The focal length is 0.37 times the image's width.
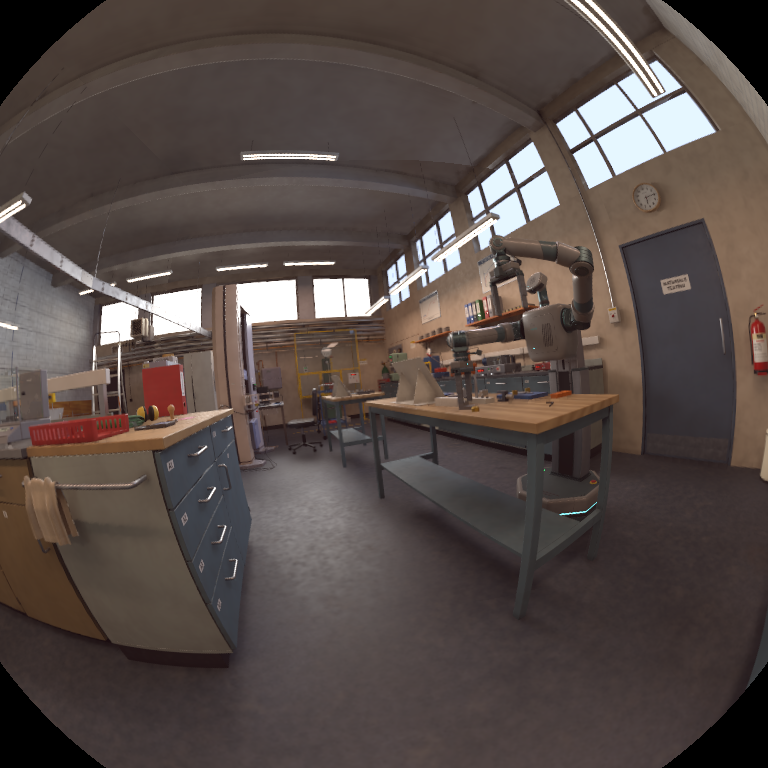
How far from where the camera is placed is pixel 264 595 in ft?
3.430

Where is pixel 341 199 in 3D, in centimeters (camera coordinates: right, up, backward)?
(-74.5, 323.4, -425.5)

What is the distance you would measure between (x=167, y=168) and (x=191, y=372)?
3.709 metres

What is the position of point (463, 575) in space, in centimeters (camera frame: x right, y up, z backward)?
(38.6, -93.1, -113.6)

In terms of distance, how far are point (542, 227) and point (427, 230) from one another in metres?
3.073

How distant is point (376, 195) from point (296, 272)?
11.973 feet

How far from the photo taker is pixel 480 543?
139.0 cm

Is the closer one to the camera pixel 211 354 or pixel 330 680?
pixel 330 680

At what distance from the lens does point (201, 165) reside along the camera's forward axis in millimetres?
2542

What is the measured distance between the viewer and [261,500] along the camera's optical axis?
230.9 centimetres

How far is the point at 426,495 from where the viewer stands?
1.536m

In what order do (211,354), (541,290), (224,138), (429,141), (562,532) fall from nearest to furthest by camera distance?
(562,532)
(541,290)
(224,138)
(429,141)
(211,354)

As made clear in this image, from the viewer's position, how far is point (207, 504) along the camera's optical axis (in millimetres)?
873

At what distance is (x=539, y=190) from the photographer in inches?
106.50

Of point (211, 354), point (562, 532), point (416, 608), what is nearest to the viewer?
point (562, 532)

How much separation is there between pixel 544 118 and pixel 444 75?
149.9cm

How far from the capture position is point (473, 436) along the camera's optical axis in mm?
3509

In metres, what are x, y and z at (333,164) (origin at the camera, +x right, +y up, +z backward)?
(-0.740, 3.216, -3.283)

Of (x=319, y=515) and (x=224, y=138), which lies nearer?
(x=319, y=515)

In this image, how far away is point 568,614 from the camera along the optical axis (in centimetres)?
69.0

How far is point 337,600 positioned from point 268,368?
6.333 meters

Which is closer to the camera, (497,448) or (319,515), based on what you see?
(319,515)

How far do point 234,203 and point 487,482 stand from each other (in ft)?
17.587
